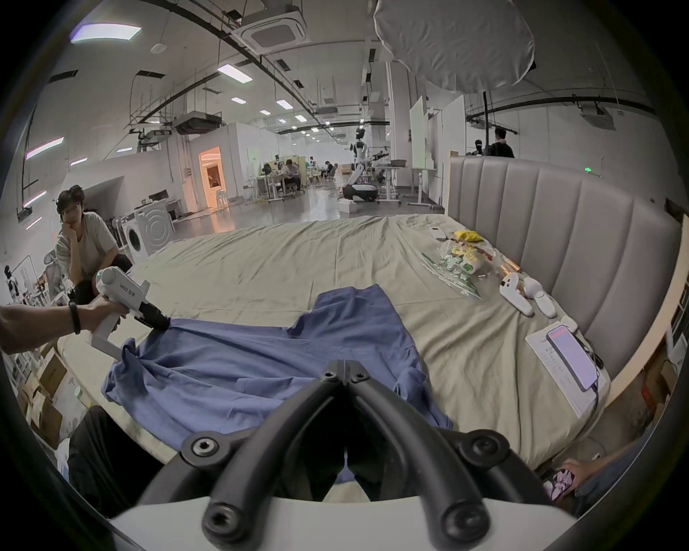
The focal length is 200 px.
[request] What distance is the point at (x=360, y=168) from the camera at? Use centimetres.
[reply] Roughly 364.4 cm from the viewpoint.
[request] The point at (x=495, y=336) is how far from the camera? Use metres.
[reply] 0.318 m, roughly.
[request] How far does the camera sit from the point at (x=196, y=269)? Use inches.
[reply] Its depth is about 26.3 in.
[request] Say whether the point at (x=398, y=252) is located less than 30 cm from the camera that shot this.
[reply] no
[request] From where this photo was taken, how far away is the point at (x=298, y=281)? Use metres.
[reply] Roughly 0.549 m.
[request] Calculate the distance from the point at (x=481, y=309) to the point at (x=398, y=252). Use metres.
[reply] Just about 0.338 m.
